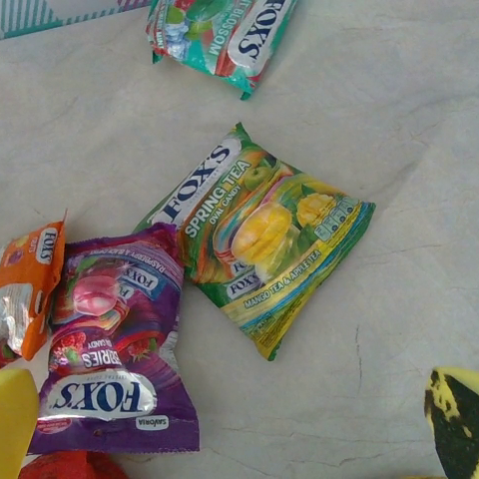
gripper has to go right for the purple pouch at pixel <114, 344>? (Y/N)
N
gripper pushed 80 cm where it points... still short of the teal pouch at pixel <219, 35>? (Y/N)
N
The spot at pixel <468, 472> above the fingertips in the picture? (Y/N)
N
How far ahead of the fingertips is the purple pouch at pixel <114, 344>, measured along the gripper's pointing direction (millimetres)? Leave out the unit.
139
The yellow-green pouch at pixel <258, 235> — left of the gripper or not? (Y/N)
N
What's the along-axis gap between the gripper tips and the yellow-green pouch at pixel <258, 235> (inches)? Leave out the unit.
7.5
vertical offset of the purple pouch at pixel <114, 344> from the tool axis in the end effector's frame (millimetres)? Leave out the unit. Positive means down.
108
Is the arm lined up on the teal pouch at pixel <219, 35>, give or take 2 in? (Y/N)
N
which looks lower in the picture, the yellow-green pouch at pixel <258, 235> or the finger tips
the finger tips
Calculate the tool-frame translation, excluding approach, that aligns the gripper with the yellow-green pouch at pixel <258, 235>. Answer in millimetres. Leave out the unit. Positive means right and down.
[23, 50]
